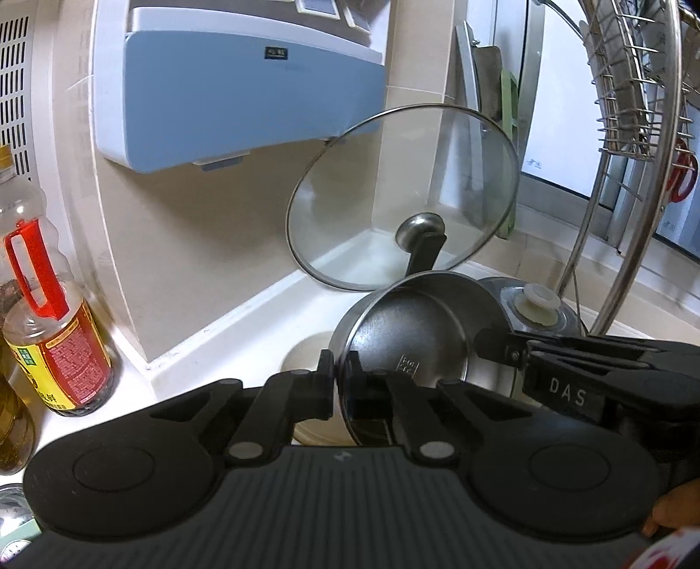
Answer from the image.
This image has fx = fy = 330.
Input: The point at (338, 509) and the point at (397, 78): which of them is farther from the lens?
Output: Probably the point at (397, 78).
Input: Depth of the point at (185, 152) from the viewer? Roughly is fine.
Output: The point at (185, 152) sits about 7 inches away.
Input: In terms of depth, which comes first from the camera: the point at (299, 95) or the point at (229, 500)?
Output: Should be the point at (229, 500).
